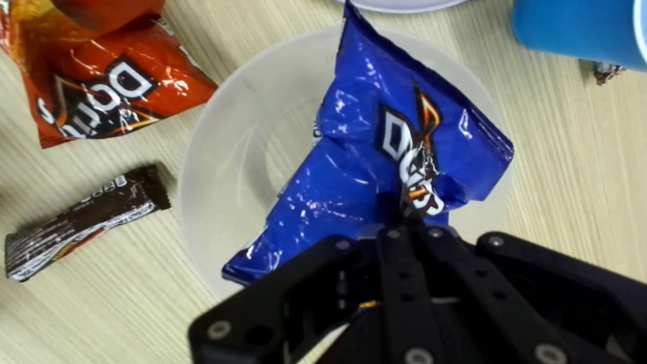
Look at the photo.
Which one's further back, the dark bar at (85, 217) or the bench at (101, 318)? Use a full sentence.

Of the pair the dark bar at (85, 217) and the bench at (101, 318), the one farther out is the bench.

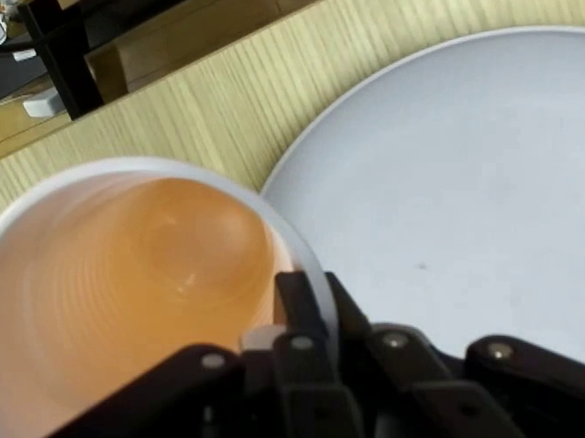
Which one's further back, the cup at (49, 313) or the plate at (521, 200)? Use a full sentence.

Of the pair the cup at (49, 313) and the plate at (521, 200), the one farther out is the plate.

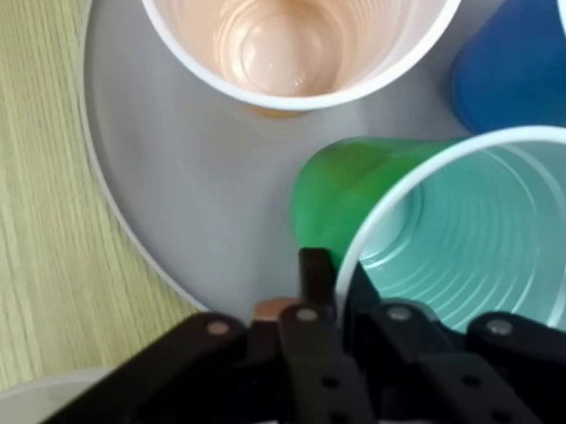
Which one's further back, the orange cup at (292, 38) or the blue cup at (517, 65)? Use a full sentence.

Of the pair the orange cup at (292, 38) and the blue cup at (517, 65), the one farther out is the orange cup.

